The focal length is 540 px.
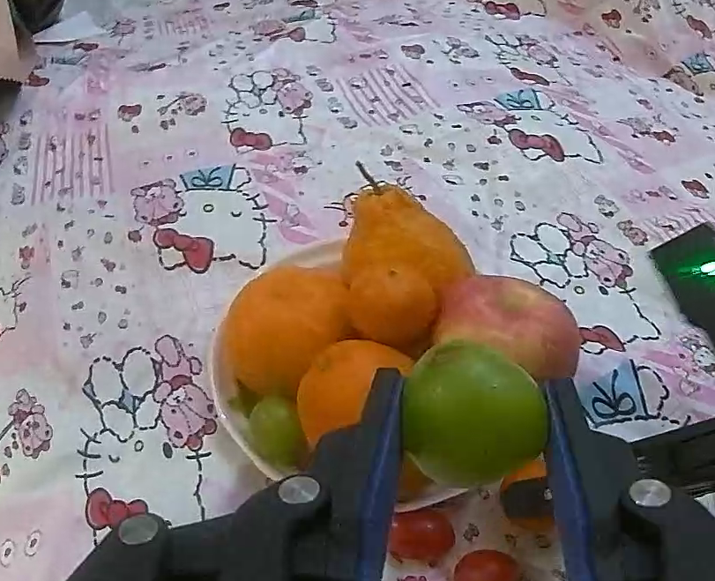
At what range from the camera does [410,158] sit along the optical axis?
1.623ft

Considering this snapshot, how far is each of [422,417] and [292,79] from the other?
0.531m

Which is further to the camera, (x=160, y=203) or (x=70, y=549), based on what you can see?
(x=160, y=203)

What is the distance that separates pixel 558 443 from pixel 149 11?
2.942 feet

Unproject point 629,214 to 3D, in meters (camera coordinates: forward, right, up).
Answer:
(0.420, 0.231, 0.064)

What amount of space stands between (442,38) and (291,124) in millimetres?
249

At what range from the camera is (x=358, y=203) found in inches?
12.88

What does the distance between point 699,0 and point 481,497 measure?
30.21 inches

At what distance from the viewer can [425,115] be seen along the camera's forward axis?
1.716 ft

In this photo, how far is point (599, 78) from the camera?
59.5 cm

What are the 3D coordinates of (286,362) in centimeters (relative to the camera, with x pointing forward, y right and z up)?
(27.9, -3.7, -3.7)

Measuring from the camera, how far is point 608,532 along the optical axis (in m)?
0.071

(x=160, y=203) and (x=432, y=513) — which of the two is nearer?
(x=432, y=513)

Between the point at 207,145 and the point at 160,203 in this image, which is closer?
the point at 160,203

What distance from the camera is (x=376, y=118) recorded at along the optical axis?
533 mm

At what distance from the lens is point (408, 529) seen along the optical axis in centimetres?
25.4

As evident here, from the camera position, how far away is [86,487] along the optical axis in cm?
27.4

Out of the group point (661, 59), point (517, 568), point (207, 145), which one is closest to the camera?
point (517, 568)

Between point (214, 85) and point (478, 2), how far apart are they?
44.4 centimetres

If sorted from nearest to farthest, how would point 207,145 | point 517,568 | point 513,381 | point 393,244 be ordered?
point 513,381 < point 517,568 < point 393,244 < point 207,145

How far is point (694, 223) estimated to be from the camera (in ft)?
1.322

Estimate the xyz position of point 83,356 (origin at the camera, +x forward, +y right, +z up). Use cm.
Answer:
(33.4, -18.8, -4.6)

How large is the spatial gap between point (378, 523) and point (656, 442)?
0.371ft
